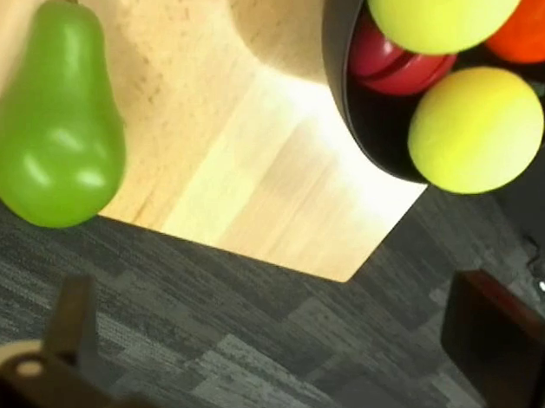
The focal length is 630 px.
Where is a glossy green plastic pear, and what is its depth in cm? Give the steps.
Position in the image: (53, 144)
Endpoints: (54, 0), (54, 227)
Apparent span = 227 - 0 = 227 px
Actual span: about 9.3 cm
Depth = focal length * actual span / apparent span = 630 * 9.3 / 227 = 25.8 cm
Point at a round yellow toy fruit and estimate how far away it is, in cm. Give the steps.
Position in the image: (477, 125)
Endpoints: (432, 87), (519, 174)
Apparent span = sqrt((519 - 432)^2 + (174 - 87)^2) = 123 px
Actual span: about 5.6 cm
Depth = focal length * actual span / apparent span = 630 * 5.6 / 123 = 28.7 cm
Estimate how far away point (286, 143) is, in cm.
36.4
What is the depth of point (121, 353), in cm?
174.9
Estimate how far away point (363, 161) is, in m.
0.390
